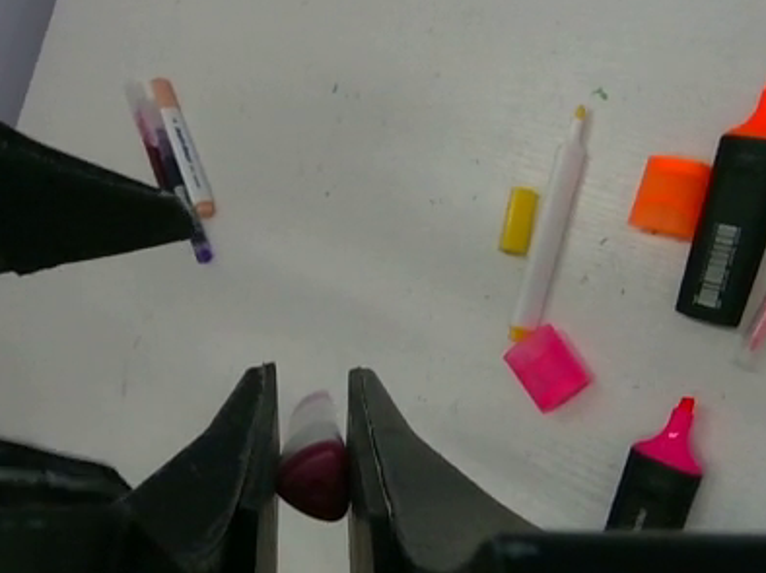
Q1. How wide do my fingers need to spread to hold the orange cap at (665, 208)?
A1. 25 millimetres

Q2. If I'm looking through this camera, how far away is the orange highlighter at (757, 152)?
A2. 289 millimetres

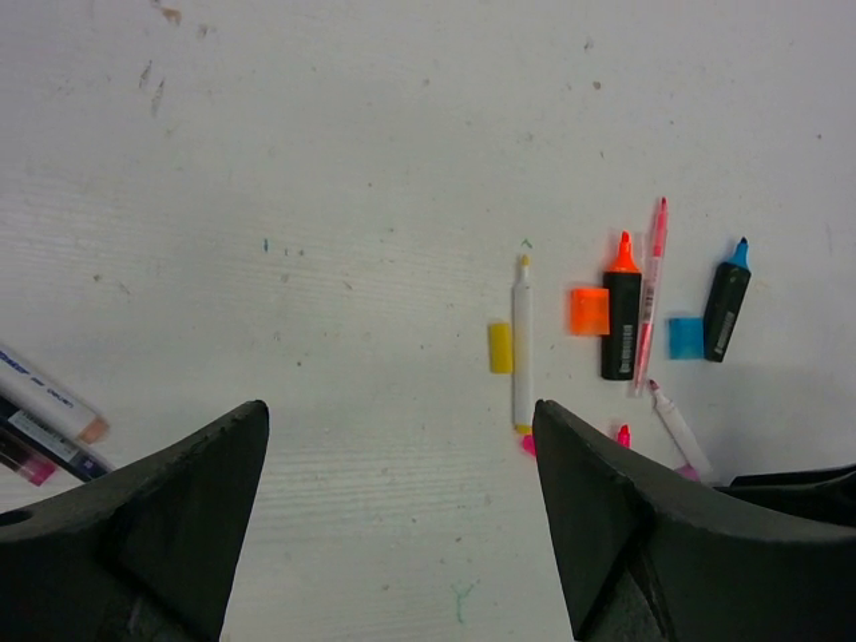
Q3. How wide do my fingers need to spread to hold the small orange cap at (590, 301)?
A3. 25 millimetres

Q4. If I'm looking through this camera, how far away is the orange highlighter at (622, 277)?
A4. 345 millimetres

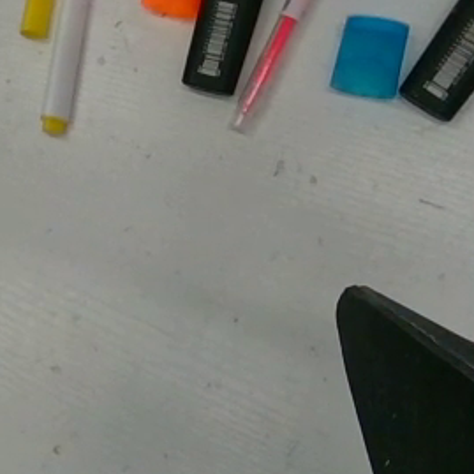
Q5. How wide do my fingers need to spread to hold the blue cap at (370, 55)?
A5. 26 millimetres

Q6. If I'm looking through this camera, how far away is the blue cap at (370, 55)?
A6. 282 millimetres

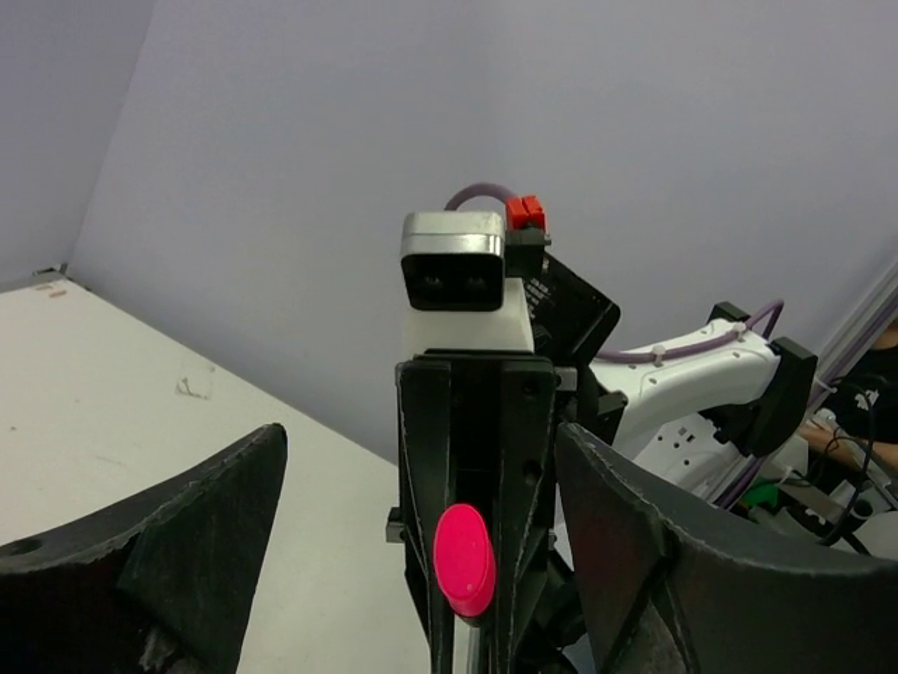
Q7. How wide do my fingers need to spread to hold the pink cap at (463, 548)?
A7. 17 millimetres

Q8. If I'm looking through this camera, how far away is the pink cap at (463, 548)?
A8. 162 millimetres

